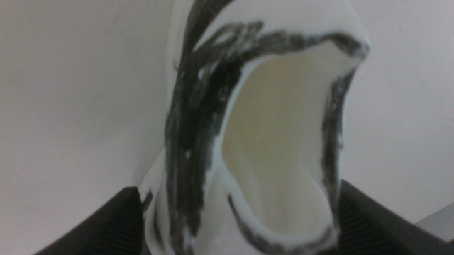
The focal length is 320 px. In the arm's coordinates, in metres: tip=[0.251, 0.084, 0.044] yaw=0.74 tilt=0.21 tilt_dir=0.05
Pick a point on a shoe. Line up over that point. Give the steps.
Shoe: pixel (262, 134)
Spot straight below the gripper: (240, 206)
Error right in the image ~ 0.012 m
Error up in the image ~ 0.022 m
Image right, in the arm's axes = (cos(yaw), sin(yaw)) = (cos(0.74), sin(0.74)) = (0.738, 0.674)
Image up, in the arm's axes = (-sin(yaw), cos(yaw)) = (-0.674, 0.738)
Move = error right * image right + error up * image up = 0.012 * (0.738, 0.674) + 0.022 * (-0.674, 0.738) = (-0.006, 0.024) m
Goal = tip + move = (0.251, 0.084) + (-0.006, 0.024) = (0.245, 0.108) m
Distance to move = sqrt((-0.006)**2 + 0.024**2) = 0.025 m
Lined up already (within 0.02 m)? 0.025 >= 0.02, so no
